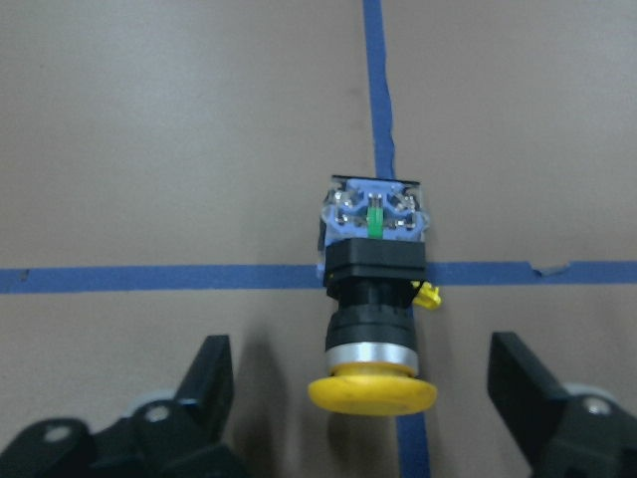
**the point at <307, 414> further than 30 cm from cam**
No.

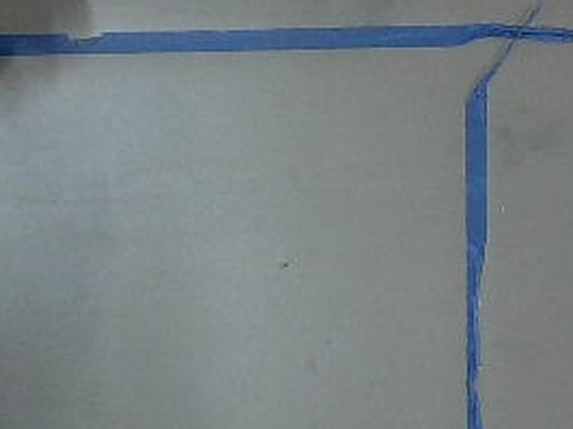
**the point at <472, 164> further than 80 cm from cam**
No.

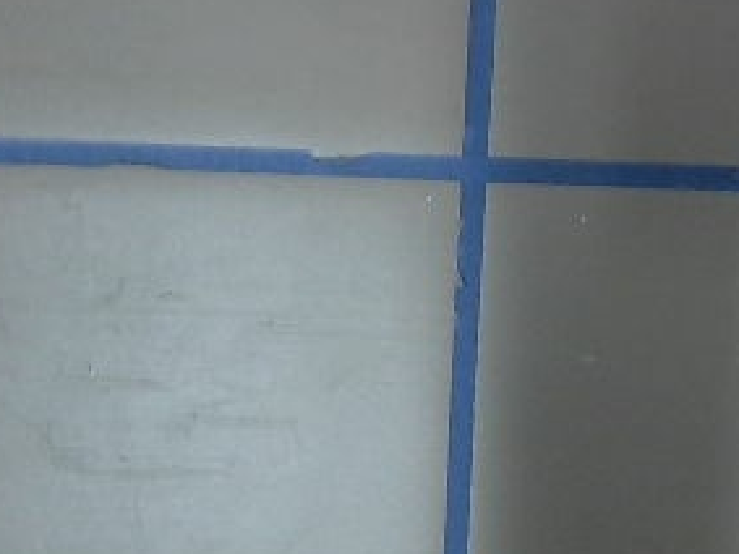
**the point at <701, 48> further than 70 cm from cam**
No.

